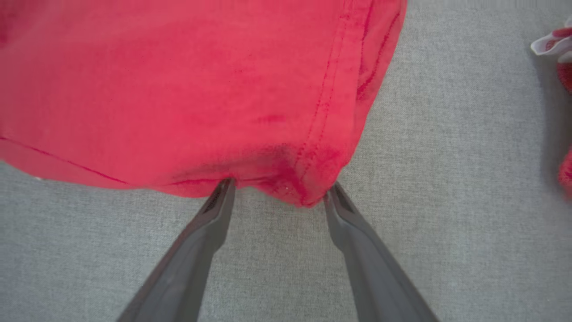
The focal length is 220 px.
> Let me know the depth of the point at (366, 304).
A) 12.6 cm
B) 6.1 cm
B) 6.1 cm
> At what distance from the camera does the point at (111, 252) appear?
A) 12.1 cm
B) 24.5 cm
A) 12.1 cm
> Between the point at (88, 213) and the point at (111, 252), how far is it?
2.6 cm
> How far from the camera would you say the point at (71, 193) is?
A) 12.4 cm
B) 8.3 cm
A) 12.4 cm
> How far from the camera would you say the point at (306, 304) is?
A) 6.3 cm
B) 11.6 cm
B) 11.6 cm
